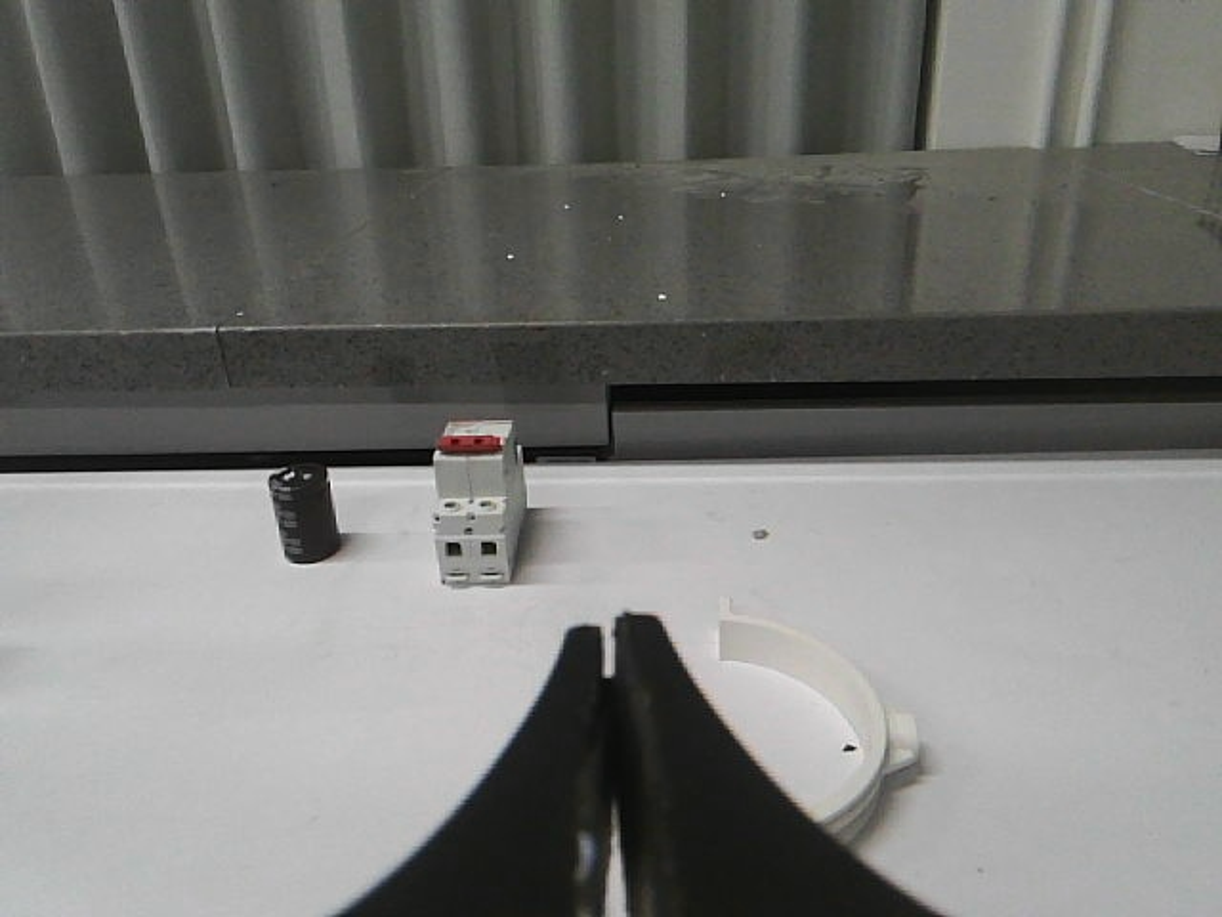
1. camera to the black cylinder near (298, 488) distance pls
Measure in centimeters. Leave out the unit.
48.6
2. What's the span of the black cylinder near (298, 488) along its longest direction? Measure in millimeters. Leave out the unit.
53
